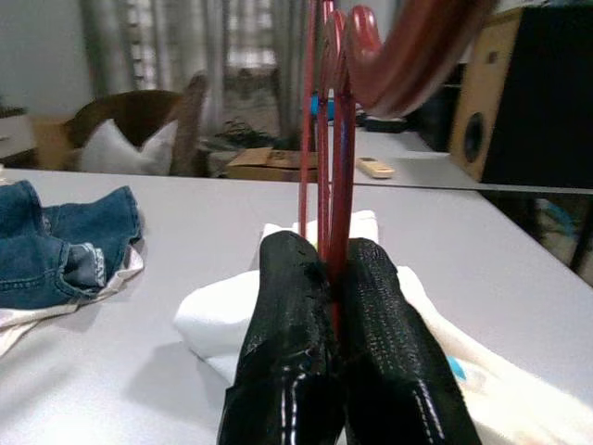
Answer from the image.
**Question:** In terms of distance to the camera, which is greater: pixel x=487, y=207 or pixel x=88, y=238? Answer in a sentence.
**Answer:** Ranking pixel x=487, y=207 and pixel x=88, y=238 by depth, the farther comes out as pixel x=487, y=207.

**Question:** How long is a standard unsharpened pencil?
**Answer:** about 19 cm

**Question:** Tell me how far into the scene the remote at pixel x=374, y=167 sits, measured from the camera. Answer in a sentence.
**Answer:** Along the camera's viewing axis, the remote at pixel x=374, y=167 is 0.840 m out.

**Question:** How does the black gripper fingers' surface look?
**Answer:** shiny and wrinkled

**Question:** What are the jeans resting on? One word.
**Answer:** table

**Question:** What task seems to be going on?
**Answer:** handling clothes or cloth

